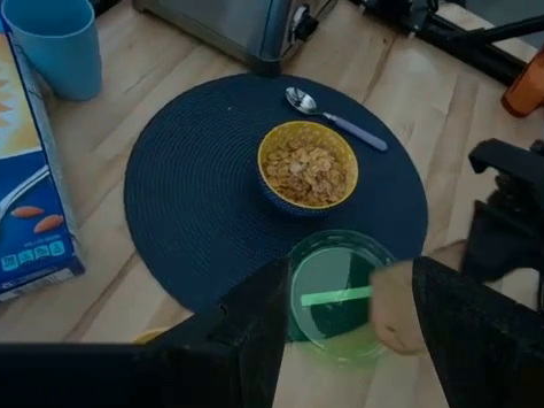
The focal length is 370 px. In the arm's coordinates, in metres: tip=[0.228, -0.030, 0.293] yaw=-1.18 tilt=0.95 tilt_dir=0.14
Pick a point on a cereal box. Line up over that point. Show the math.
Cereal box: pixel (15, 245)
Going straight down, the gripper lands at: (230, 391)
Offset right in the image: about -0.201 m
Offset up in the image: about 0.100 m
Image right, in the arm's axes = (cos(yaw), sin(yaw)) = (cos(-1.18), sin(-1.18)) = (0.381, -0.925)
Image up, in the arm's axes = (-sin(yaw), cos(yaw)) = (0.925, 0.381)
Move = offset right * image right + offset up * image up = -0.201 * (0.381, -0.925) + 0.100 * (0.925, 0.381) = (0.016, 0.224) m
Target = tip + move = (0.228, -0.030) + (0.016, 0.224) = (0.244, 0.194) m
Distance to move = sqrt(0.016^2 + 0.224^2) = 0.225 m
Already lined up (within 0.02 m)? 0.225 >= 0.02, so no
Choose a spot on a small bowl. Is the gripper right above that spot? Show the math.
Small bowl: pixel (305, 131)
Going straight down, the gripper lands at: (230, 391)
Offset right in the image: about 0.047 m
Offset up in the image: about 0.289 m
Image right, in the arm's axes = (cos(yaw), sin(yaw)) = (cos(-1.18), sin(-1.18)) = (0.381, -0.925)
Image up, in the arm's axes = (-sin(yaw), cos(yaw)) = (0.925, 0.381)
Move = offset right * image right + offset up * image up = 0.047 * (0.381, -0.925) + 0.289 * (0.925, 0.381) = (0.285, 0.067) m
Target = tip + move = (0.228, -0.030) + (0.285, 0.067) = (0.513, 0.037) m
Distance to move = sqrt(0.285^2 + 0.067^2) = 0.293 m
Lined up (within 0.02 m)? 0.293 >= 0.02, so no
